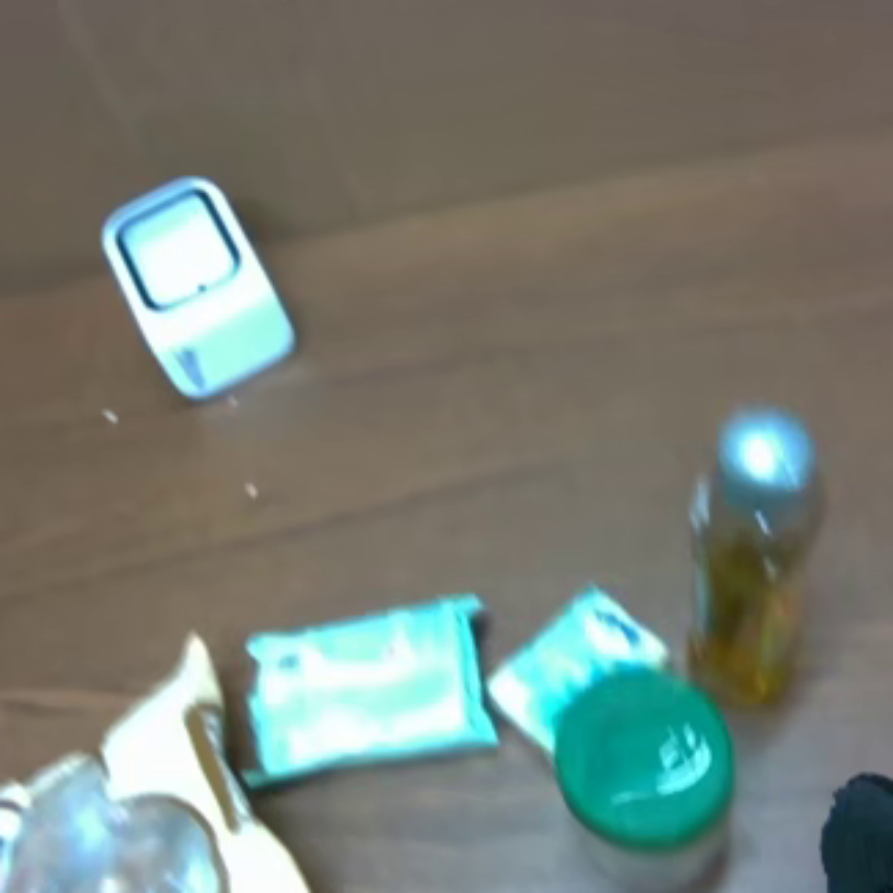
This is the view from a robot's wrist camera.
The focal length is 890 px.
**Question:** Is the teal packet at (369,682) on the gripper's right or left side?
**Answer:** left

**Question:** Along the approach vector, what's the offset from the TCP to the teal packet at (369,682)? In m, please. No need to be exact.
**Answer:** 0.29 m

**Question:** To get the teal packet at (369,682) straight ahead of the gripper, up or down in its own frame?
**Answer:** down

